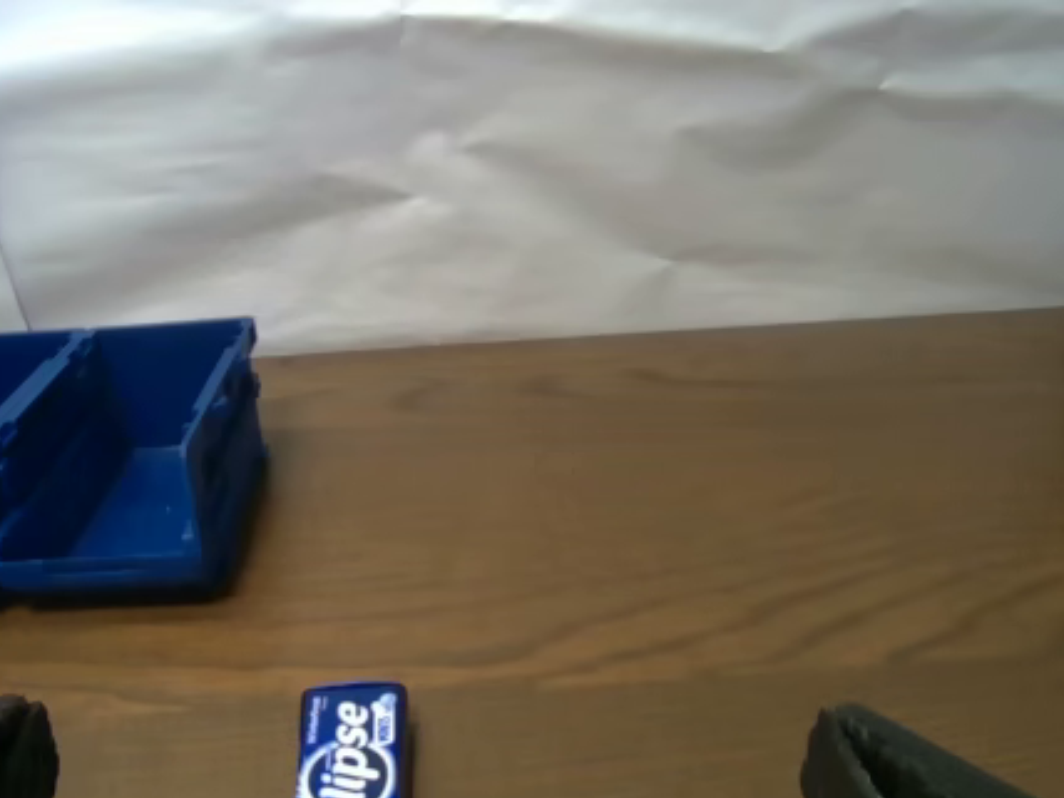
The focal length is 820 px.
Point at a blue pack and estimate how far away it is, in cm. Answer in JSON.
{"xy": [346, 789], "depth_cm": 25.7}
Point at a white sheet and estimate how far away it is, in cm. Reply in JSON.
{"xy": [540, 150], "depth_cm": 54.8}
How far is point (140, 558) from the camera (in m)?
0.351
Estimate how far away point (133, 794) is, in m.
0.289
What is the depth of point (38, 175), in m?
0.541
